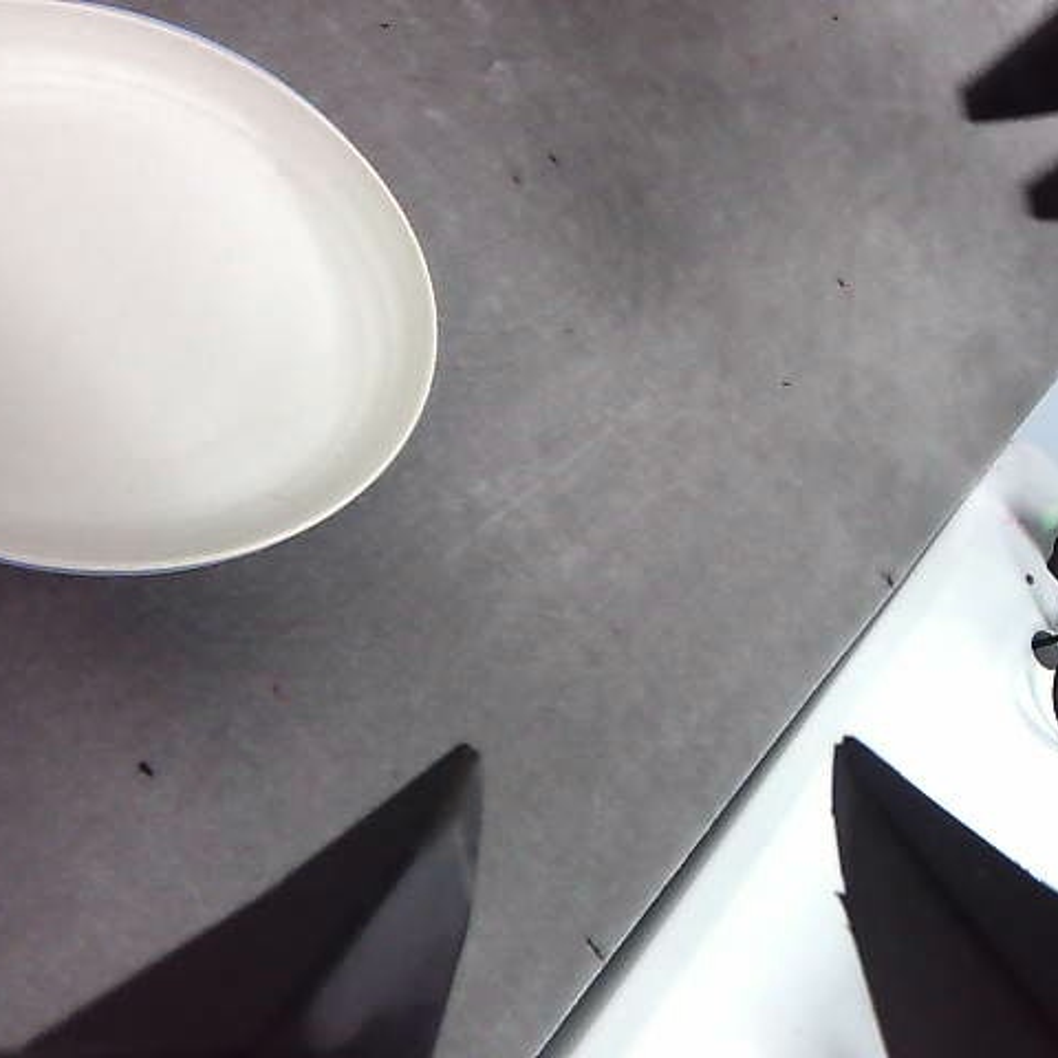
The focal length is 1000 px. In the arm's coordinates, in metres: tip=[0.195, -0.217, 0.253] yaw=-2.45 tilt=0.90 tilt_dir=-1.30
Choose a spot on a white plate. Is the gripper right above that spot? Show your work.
White plate: at (190, 329)
Where the gripper would land: (326, 912)
Gap right in the image ~ -0.071 m
Gap up in the image ~ 0.176 m
Image right, in the arm's axes = (cos(yaw), sin(yaw)) = (cos(-2.45), sin(-2.45)) = (-0.770, -0.638)
Image up, in the arm's axes = (-sin(yaw), cos(yaw)) = (0.638, -0.770)
Move = gap right * image right + gap up * image up = -0.071 * (-0.770, -0.638) + 0.176 * (0.638, -0.770) = (0.167, -0.090) m
Target = tip + move = (0.195, -0.217) + (0.167, -0.090) = (0.362, -0.307) m
Distance to move = sqrt(0.167**2 + (-0.090)**2) = 0.190 m
Lined up (within 0.02 m)? 0.190 >= 0.02, so no
